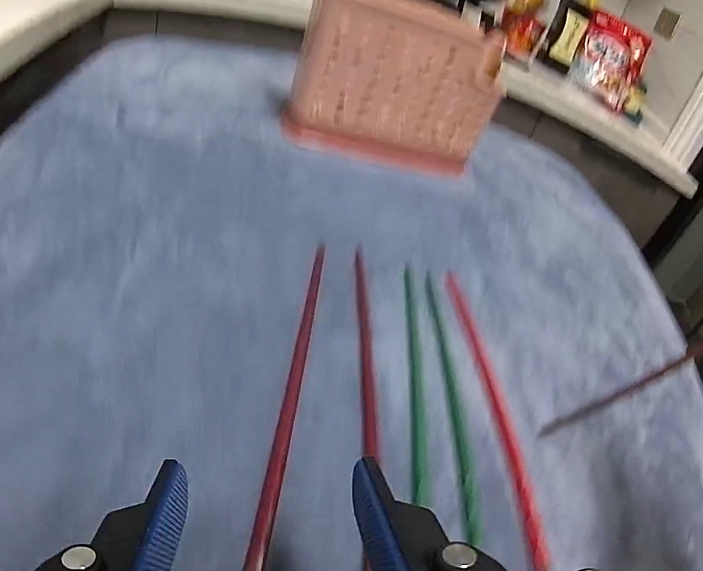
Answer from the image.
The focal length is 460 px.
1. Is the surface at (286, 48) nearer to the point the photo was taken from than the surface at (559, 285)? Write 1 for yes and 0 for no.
0
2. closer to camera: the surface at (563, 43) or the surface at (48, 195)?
The surface at (48, 195)
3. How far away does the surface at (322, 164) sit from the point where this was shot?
37.6 centimetres
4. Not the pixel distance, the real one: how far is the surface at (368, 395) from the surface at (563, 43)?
114.4 centimetres
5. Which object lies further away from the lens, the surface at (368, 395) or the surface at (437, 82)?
The surface at (437, 82)
